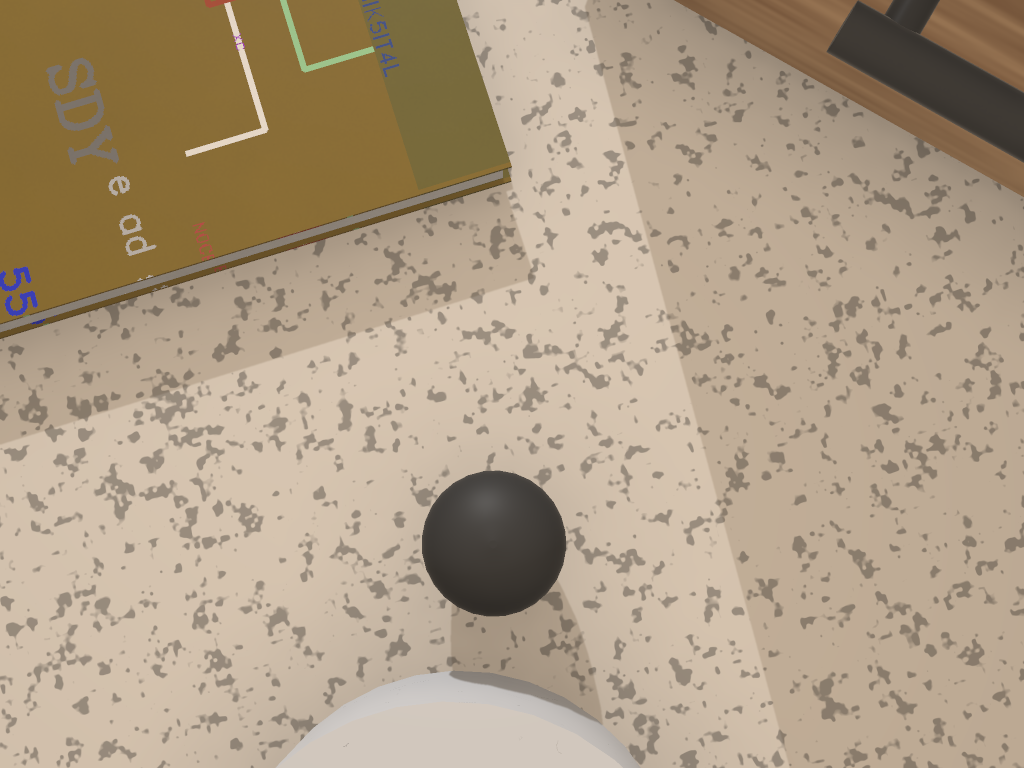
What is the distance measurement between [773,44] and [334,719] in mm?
208

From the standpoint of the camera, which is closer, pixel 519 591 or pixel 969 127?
pixel 969 127

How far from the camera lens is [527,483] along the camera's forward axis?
0.259m

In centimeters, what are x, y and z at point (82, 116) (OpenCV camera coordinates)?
(-11.5, -7.1, 28.3)

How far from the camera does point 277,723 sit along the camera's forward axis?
0.903ft

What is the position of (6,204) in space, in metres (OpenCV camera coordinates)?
(-0.133, -0.047, 0.279)

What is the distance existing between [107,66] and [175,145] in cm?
2.9

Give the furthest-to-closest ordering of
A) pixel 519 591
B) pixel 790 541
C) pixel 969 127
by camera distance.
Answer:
pixel 790 541
pixel 519 591
pixel 969 127

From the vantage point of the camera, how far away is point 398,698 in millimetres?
242

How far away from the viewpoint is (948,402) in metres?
0.287

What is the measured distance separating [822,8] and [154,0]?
175 mm

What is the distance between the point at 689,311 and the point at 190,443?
14.0 cm

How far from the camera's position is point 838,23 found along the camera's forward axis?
26.1cm

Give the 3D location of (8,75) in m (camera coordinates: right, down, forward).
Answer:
(-0.135, -0.083, 0.284)

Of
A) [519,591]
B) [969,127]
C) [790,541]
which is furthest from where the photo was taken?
[790,541]

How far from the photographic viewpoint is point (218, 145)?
0.282 meters

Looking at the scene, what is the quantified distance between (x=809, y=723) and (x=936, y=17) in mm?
176

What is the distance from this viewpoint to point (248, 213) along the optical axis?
0.279m

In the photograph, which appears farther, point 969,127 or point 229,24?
point 229,24

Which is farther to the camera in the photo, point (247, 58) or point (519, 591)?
point (247, 58)

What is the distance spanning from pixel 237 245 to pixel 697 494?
0.138 m

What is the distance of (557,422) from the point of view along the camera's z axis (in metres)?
0.286

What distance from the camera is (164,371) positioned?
0.941 ft
